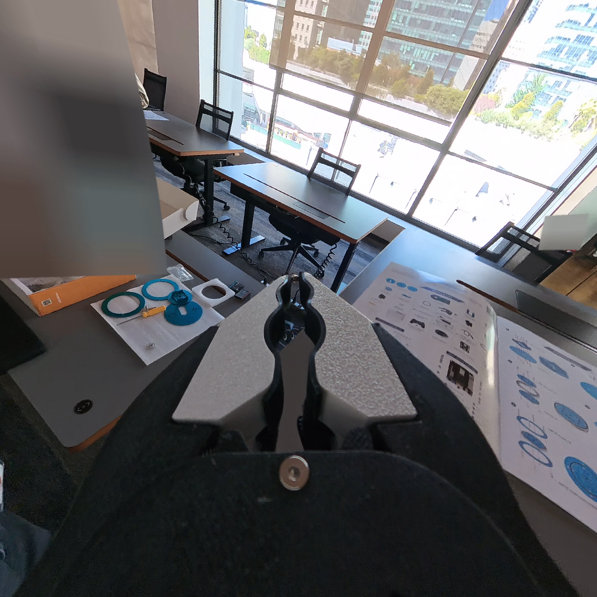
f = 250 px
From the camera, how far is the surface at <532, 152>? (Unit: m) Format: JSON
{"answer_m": 2.527}
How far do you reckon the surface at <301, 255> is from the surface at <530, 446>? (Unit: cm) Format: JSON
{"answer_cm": 253.0}
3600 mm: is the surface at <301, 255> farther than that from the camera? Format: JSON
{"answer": false}
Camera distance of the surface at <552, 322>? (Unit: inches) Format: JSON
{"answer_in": 18.5}
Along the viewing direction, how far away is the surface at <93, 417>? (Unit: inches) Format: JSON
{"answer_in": 22.9}
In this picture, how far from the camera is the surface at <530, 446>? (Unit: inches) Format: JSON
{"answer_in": 10.2}
